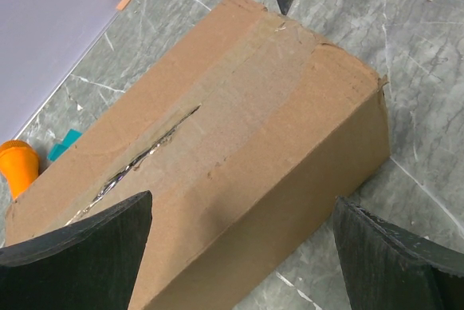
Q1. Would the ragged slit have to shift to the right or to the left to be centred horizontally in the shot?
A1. Right

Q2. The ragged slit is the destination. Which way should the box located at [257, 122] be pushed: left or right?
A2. Left

